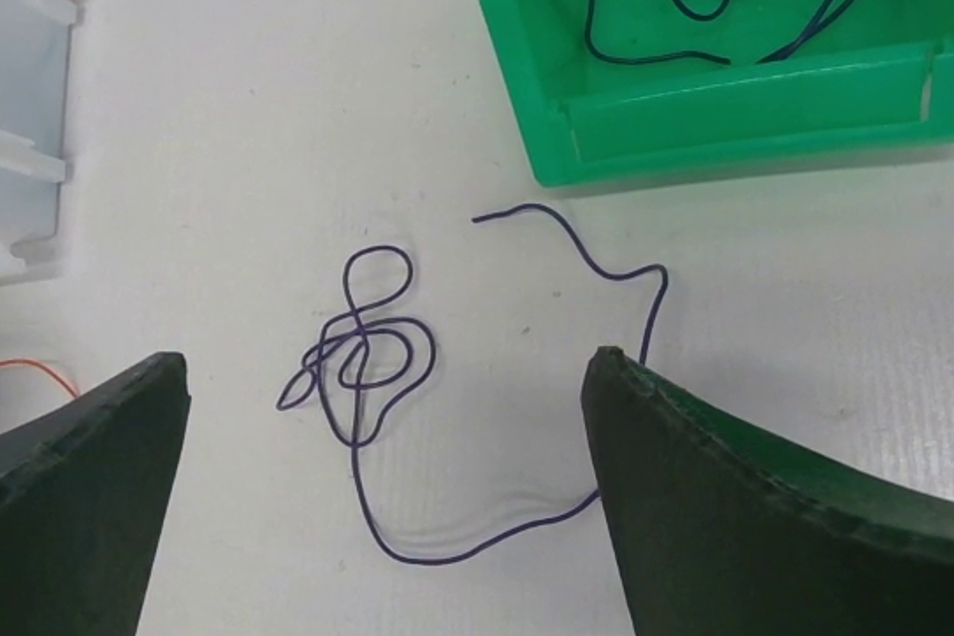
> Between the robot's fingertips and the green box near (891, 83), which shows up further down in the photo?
The robot's fingertips.
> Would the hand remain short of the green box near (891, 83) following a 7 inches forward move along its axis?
Nope.
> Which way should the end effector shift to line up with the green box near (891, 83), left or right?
Right.
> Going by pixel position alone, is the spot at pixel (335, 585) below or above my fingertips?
Below.
